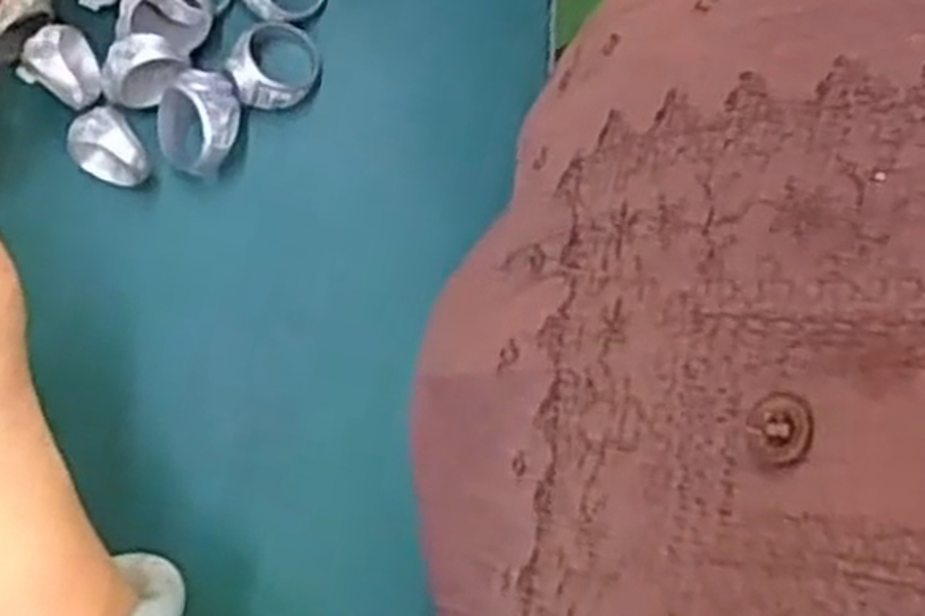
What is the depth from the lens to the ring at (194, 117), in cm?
33.8
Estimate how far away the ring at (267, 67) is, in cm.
34.7
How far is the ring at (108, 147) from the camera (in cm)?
33.7
